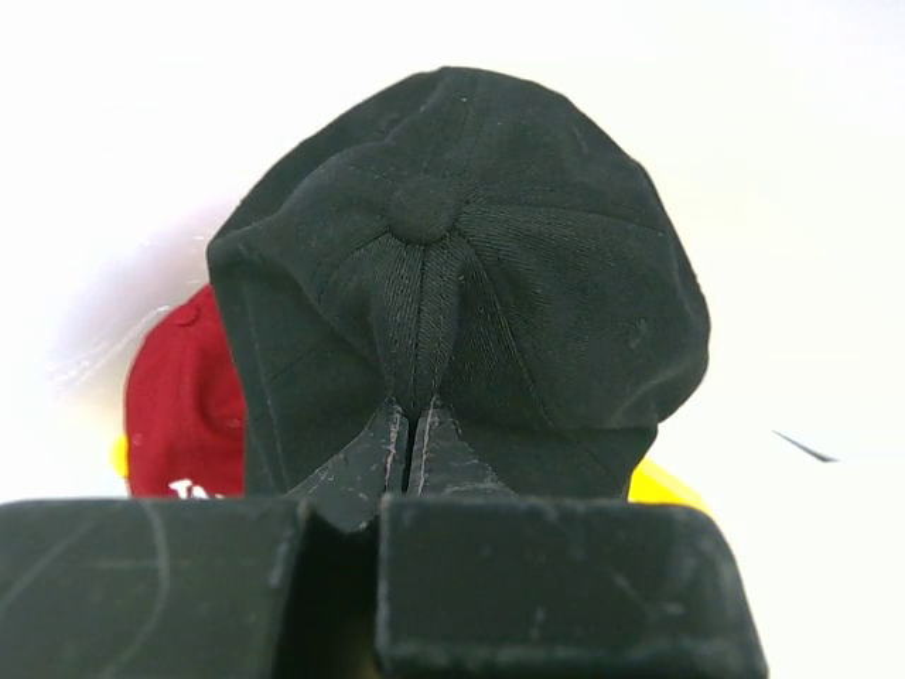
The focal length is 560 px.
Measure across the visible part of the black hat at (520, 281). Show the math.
Actual size ≈ 13.8 cm
Edges: (211, 279), (696, 283)
Size in pixels = sqrt((696 - 211)^2 + (283 - 279)^2) = 485 px
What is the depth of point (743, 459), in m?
0.436
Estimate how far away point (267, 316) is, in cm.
15.0
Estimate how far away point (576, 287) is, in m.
0.142
